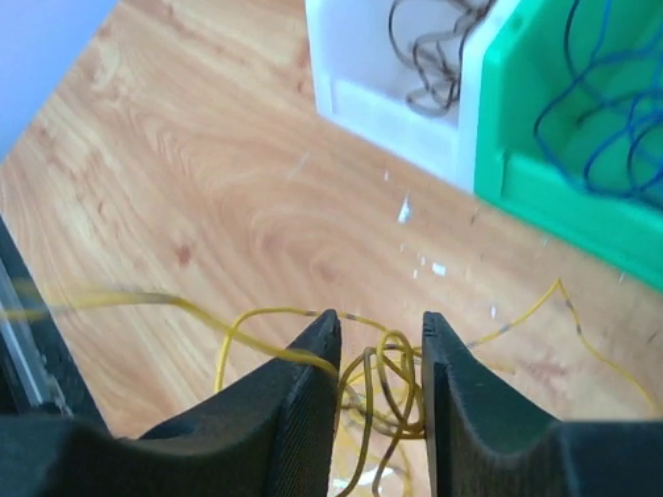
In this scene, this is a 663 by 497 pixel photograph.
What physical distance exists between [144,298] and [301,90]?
0.18 metres

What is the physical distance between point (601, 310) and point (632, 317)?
13 mm

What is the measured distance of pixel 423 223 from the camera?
0.981 feet

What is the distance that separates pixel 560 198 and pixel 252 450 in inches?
7.16

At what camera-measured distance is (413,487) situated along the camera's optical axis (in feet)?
0.82

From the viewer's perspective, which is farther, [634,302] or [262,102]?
[262,102]

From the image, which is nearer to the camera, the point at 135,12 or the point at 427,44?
the point at 427,44

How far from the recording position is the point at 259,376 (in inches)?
3.94

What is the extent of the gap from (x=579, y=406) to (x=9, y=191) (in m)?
0.58

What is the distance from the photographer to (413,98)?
320mm

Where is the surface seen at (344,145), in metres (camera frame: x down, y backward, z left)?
(-0.064, -0.355, -0.009)

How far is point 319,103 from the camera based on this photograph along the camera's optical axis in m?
0.32

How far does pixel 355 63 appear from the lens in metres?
0.31

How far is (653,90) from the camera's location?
241 millimetres

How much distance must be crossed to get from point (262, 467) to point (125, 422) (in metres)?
0.35

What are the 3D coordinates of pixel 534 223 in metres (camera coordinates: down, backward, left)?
(-0.010, -0.227, -0.085)

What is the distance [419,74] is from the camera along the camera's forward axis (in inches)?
12.51

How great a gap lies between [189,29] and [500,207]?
0.39 m

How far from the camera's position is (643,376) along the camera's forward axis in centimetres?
21.0

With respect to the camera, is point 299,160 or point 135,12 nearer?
point 299,160

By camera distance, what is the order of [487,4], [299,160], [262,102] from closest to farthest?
1. [487,4]
2. [299,160]
3. [262,102]

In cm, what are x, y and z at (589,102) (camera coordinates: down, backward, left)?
(-6.9, -25.3, -12.1)

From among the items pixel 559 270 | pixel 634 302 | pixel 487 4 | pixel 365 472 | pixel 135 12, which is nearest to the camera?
pixel 634 302
